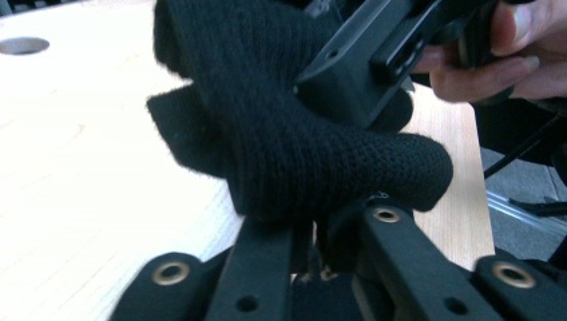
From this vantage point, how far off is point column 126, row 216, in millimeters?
196 millimeters
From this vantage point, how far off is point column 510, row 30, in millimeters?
110 millimeters
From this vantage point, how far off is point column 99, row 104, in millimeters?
277 millimeters
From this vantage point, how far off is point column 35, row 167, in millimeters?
213 millimeters
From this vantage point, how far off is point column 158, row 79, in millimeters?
325 millimeters
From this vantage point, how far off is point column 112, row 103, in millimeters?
281 millimeters
